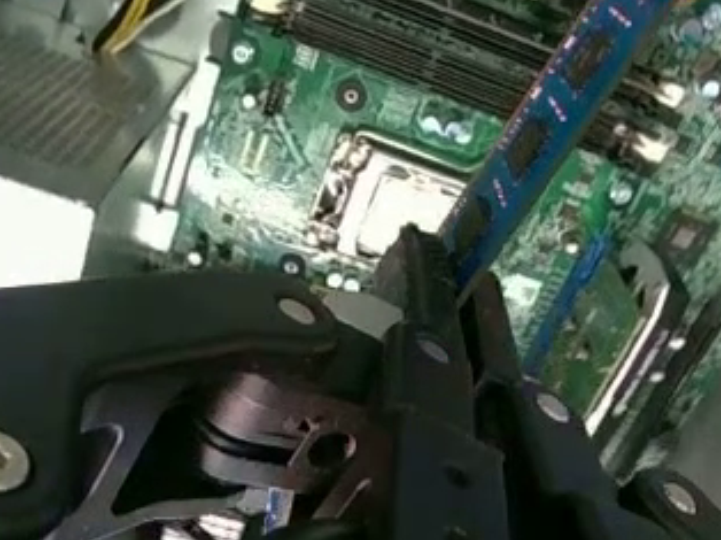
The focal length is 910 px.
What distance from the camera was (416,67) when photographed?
1.116ft

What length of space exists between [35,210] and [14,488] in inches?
6.22

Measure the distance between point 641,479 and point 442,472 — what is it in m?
0.042

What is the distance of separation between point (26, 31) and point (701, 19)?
0.785 ft

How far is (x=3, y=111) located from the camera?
9.96 inches

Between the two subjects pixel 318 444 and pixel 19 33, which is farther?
pixel 19 33

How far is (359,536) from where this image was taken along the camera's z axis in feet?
0.291

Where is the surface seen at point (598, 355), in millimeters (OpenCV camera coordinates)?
(87, 31, 330)

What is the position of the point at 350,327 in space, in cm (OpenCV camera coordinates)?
(-0.1, 0.8, 13.0)

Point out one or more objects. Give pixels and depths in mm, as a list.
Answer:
- motherboard (375,111): 353 mm
- stick (593,51): 154 mm

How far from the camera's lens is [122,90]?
0.302 m

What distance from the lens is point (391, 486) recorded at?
88 millimetres

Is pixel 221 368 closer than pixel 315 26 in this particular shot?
Yes

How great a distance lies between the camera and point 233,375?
109mm

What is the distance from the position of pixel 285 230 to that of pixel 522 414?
0.835 ft

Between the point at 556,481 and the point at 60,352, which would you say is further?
the point at 556,481

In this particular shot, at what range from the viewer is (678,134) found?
353mm

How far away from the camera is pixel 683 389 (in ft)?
1.312
